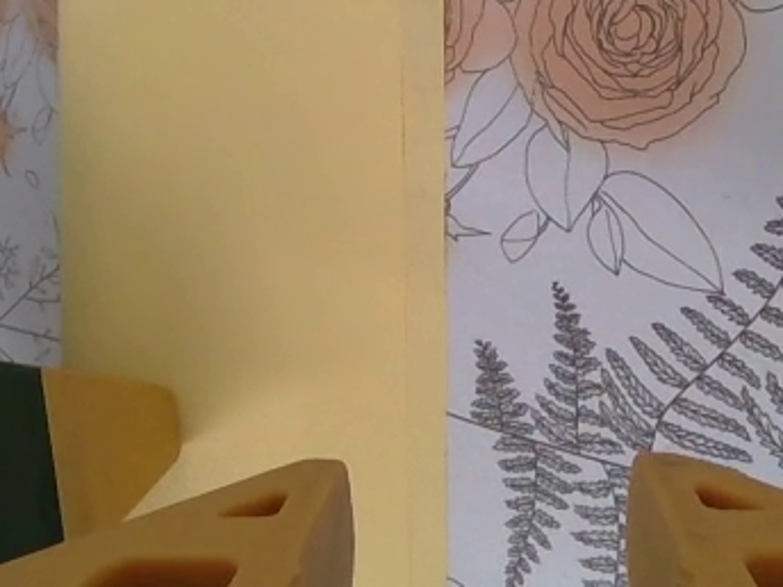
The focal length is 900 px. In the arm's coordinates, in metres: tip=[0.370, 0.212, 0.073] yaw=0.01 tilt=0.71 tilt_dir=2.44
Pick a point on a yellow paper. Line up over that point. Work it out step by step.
Yellow paper: at (251, 176)
Where the gripper would land: (687, 384)
Gap right in the picture ~ -0.094 m
Gap up in the picture ~ 0.032 m
Picture right, in the arm's axes = (cos(yaw), sin(yaw)) = (cos(0.01), sin(0.01)) = (1.000, 0.010)
Picture up, in the arm's axes = (-sin(yaw), cos(yaw)) = (-0.010, 1.000)
Move = gap right * picture right + gap up * picture up = -0.094 * (1.000, 0.010) + 0.032 * (-0.010, 1.000) = (-0.094, 0.031) m
New position = tip + move = (0.370, 0.212) + (-0.094, 0.031) = (0.276, 0.243) m
Length of the move = sqrt((-0.094)**2 + 0.031**2) = 0.099 m
Already lined up (within 0.02 m)? 0.099 >= 0.02, so no
